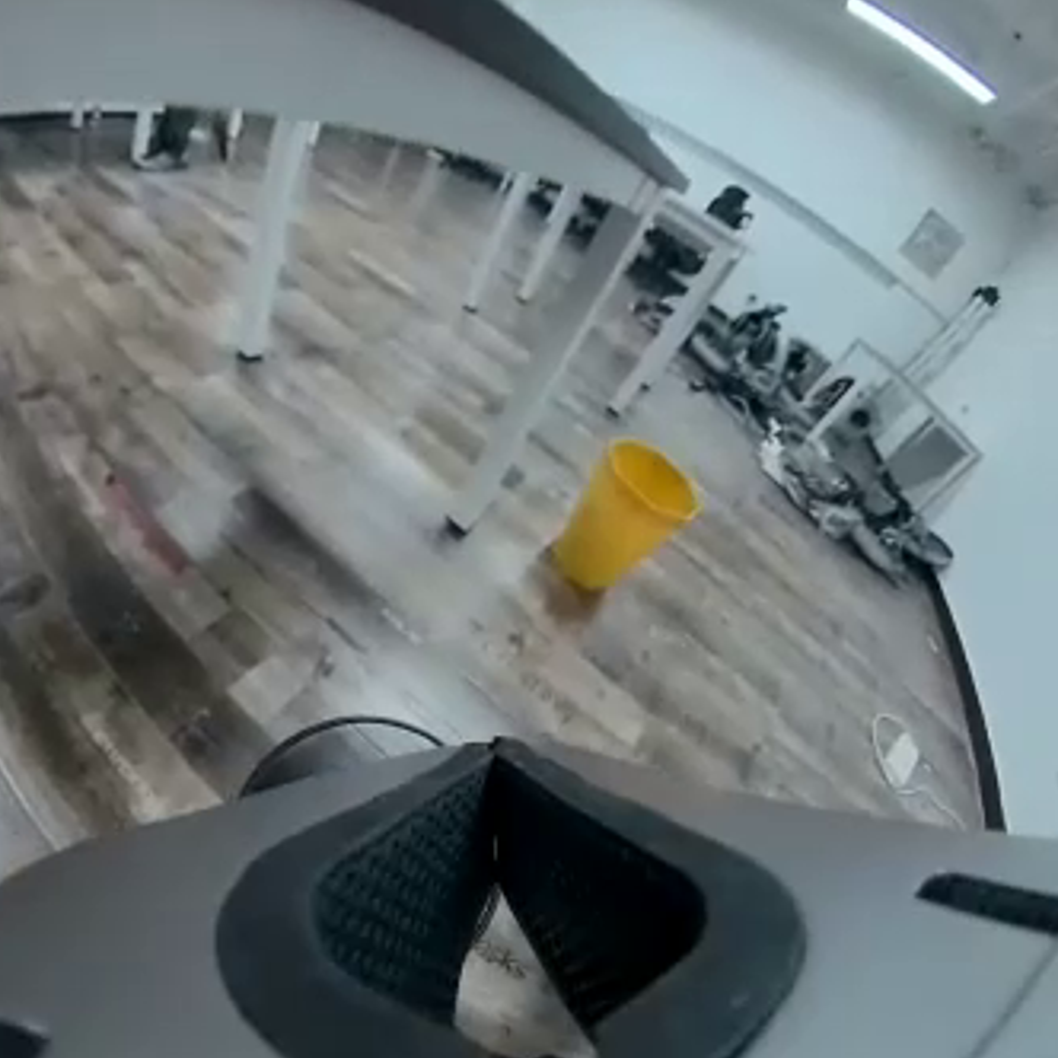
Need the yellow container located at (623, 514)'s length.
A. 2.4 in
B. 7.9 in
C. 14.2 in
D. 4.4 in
C

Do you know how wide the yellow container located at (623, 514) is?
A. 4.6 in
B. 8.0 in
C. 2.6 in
B

